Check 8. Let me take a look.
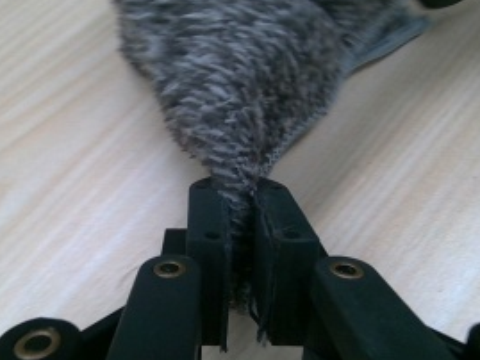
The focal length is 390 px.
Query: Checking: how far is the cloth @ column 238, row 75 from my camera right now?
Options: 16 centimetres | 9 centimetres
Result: 9 centimetres
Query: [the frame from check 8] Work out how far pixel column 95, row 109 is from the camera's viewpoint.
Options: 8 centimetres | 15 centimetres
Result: 15 centimetres
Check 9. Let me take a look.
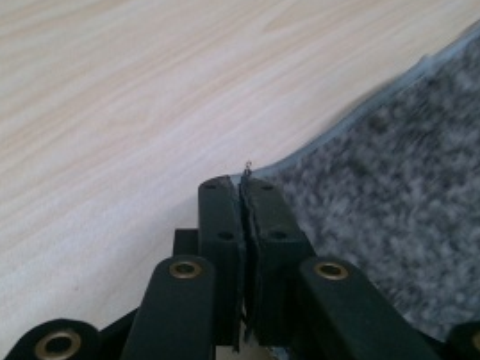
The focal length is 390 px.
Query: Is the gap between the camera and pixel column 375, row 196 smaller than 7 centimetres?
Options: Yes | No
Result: No
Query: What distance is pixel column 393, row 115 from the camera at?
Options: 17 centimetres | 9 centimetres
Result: 17 centimetres
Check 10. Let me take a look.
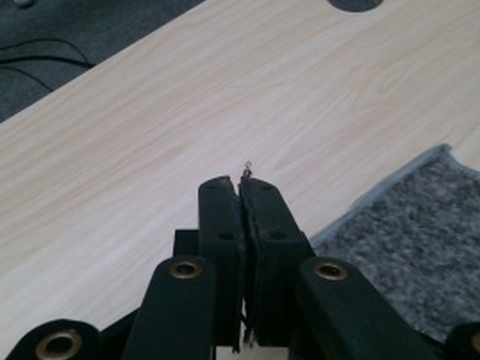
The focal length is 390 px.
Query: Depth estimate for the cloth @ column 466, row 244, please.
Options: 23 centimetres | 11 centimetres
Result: 23 centimetres
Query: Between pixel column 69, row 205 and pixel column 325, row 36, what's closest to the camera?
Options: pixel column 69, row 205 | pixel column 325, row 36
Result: pixel column 69, row 205
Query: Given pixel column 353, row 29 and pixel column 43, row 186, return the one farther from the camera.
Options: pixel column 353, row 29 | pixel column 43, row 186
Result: pixel column 353, row 29
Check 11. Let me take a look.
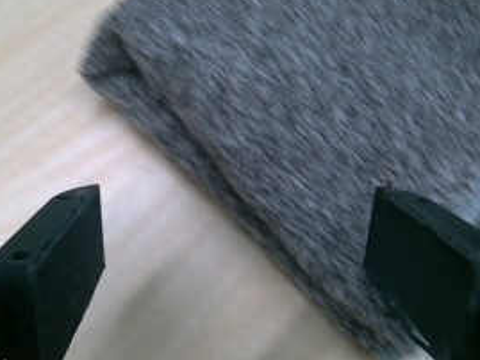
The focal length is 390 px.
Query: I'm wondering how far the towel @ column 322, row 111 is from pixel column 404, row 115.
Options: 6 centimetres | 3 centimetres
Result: 3 centimetres
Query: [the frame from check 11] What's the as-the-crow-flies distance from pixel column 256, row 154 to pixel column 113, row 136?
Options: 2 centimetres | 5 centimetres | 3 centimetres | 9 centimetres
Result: 5 centimetres
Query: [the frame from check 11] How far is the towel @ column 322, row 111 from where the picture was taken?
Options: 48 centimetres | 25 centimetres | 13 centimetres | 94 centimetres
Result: 13 centimetres
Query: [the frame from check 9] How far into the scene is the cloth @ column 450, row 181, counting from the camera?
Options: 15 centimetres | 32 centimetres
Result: 15 centimetres
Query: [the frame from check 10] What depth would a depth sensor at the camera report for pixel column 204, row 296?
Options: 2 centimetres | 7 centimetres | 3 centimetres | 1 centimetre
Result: 7 centimetres
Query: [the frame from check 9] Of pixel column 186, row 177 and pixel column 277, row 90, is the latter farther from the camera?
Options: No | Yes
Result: Yes
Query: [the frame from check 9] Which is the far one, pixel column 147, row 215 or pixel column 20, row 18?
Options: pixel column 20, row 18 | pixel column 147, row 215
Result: pixel column 20, row 18
